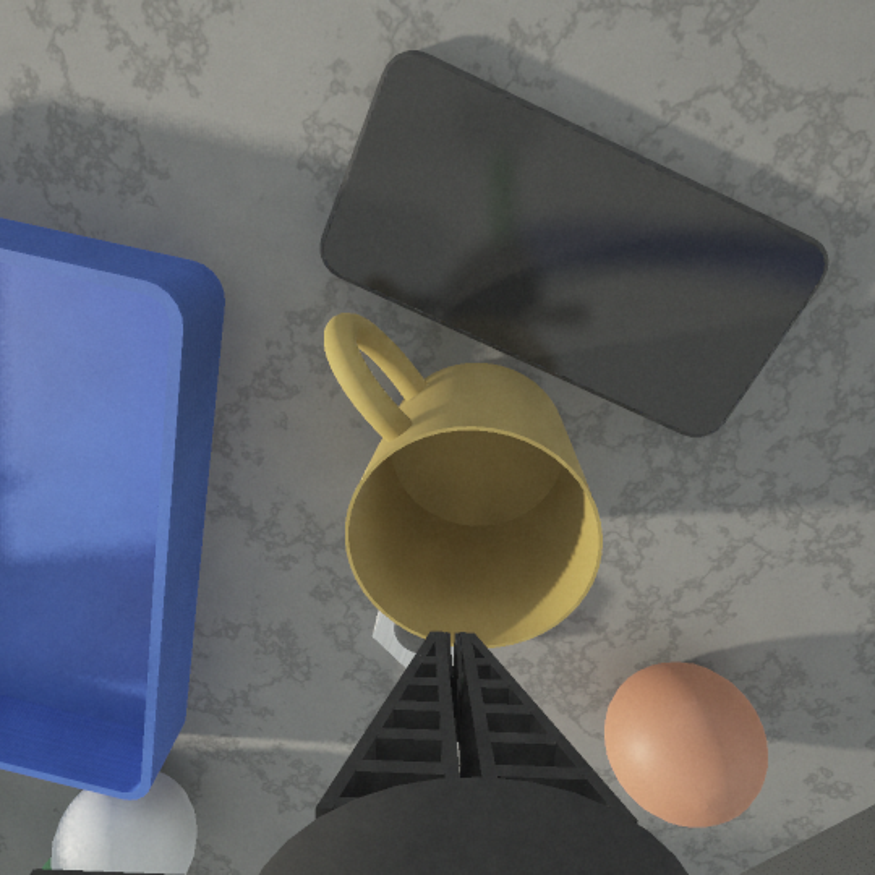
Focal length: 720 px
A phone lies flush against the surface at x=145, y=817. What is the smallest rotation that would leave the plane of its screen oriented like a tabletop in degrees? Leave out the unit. 78
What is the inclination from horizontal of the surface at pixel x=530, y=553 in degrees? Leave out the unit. 87
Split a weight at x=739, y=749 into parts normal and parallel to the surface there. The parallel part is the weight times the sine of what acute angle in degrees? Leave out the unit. 48
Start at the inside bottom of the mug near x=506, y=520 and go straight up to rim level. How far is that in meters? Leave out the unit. 0.07
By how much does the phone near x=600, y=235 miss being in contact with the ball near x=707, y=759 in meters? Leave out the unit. 0.09
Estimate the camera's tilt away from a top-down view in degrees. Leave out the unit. 23
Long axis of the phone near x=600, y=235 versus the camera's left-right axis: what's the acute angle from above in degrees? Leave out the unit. 24
